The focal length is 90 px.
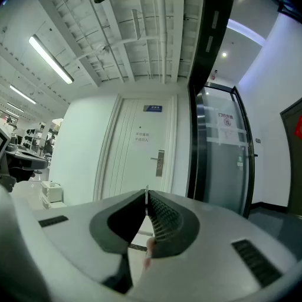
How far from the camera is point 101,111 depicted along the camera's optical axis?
1398 mm

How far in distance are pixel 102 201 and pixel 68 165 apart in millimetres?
1761

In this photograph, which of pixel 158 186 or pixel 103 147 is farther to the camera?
pixel 103 147

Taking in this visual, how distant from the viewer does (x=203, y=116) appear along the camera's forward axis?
107.6 centimetres

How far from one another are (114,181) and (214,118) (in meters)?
1.62

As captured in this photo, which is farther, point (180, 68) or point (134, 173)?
point (180, 68)

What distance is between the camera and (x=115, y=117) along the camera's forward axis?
53.51 inches

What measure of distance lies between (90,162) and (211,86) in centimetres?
242.4

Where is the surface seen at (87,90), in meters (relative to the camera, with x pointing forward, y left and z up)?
(1.647, 1.541, 1.507)

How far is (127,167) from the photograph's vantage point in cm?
116.3

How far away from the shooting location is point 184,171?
1090mm

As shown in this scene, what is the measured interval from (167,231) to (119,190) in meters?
1.19

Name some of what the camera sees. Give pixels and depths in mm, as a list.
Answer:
- thin key (147, 191): 103 mm

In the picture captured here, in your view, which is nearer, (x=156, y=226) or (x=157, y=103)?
(x=156, y=226)

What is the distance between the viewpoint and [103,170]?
114.7 centimetres

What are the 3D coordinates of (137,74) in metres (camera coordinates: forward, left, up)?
(1.606, 0.296, 1.704)

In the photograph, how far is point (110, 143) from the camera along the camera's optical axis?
126.1 cm

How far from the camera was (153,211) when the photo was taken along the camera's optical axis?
9.2 cm
